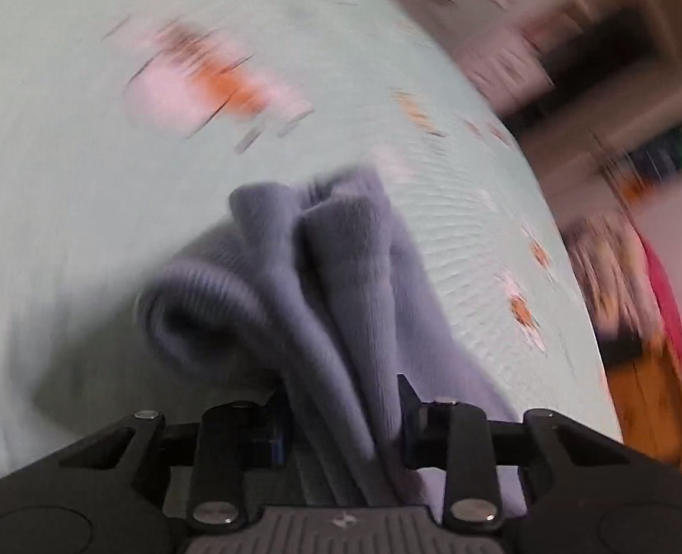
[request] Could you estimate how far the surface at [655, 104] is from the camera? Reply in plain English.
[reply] 227 cm.
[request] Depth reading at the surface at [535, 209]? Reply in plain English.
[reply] Its depth is about 120 cm.
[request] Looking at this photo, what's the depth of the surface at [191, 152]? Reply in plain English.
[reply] It's roughly 26 cm from the lens.
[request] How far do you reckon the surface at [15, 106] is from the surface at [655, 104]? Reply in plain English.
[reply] Somewhere around 333 cm.
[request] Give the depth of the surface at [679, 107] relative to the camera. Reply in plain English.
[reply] 205 cm or so.
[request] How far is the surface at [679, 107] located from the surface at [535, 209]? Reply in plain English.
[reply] About 204 cm apart.
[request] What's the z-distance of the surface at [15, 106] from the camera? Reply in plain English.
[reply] Looks like 17 cm.
